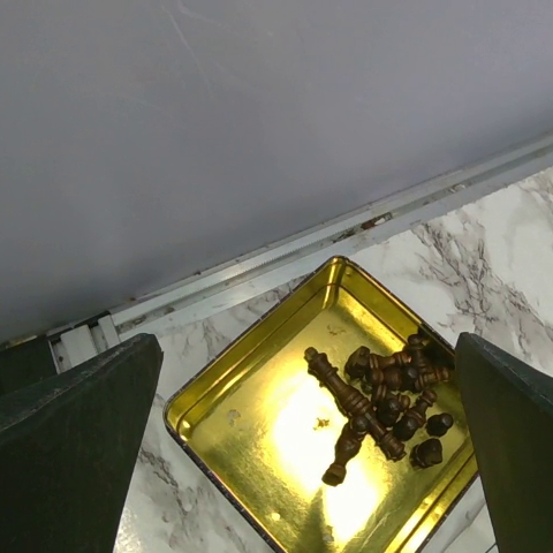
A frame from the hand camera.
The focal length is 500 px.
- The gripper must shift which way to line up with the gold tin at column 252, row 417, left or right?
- I'd say left.
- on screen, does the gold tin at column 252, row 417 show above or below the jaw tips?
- The gold tin at column 252, row 417 appears below the jaw tips in the image.
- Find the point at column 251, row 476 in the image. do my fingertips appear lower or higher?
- In the image, the fingertips appear higher than the point at column 251, row 476.
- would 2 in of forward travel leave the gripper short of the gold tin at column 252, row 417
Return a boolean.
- true
